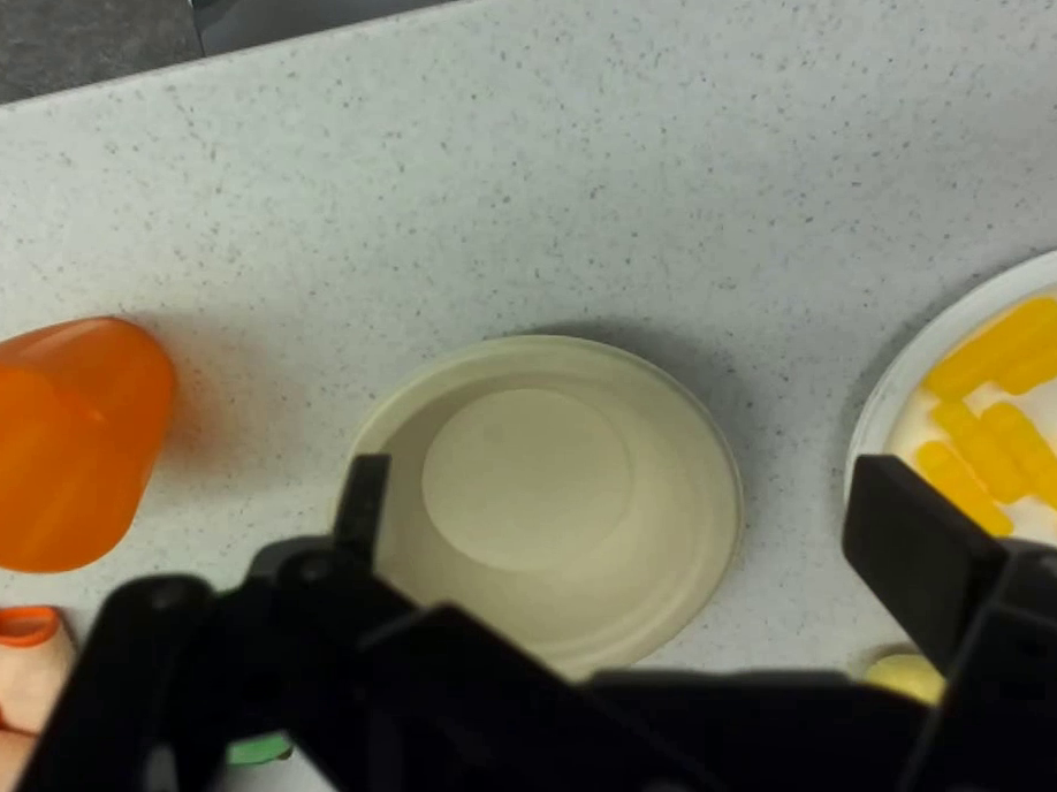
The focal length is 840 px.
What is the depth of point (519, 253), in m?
0.319
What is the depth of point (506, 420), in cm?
34.4
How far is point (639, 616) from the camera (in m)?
0.357
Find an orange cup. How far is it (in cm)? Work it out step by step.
Location: (29, 425)
Endpoints: (2, 343), (93, 560)
Size in the image = sqrt((93 - 2)^2 + (560 - 343)^2) = 235 px
True size ≈ 7.6 cm
Depth = focal length * true size / size in the image = 840 * 7.6 / 235 = 27.2 cm
